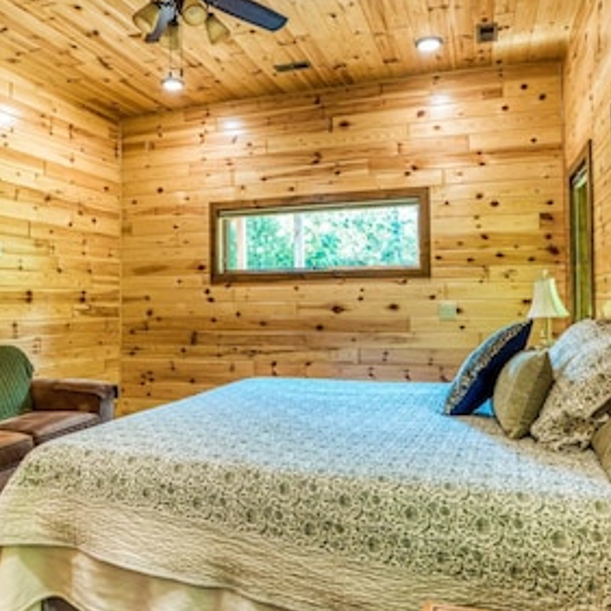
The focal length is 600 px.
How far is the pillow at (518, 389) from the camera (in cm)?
203.7
